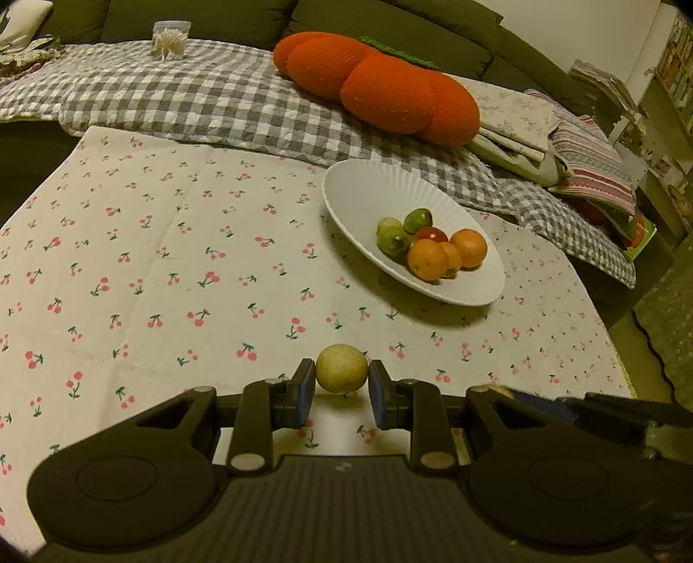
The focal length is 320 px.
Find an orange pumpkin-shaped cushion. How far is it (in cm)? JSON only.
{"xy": [381, 90], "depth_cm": 35.1}
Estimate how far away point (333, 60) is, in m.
0.347
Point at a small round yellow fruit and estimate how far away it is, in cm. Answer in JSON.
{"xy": [341, 368], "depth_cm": 14.9}
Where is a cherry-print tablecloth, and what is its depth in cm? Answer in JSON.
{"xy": [173, 269], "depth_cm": 22.3}
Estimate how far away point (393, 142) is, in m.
0.427
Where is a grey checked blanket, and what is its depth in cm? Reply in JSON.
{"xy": [195, 100], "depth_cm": 32.6}
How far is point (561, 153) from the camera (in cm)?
58.8
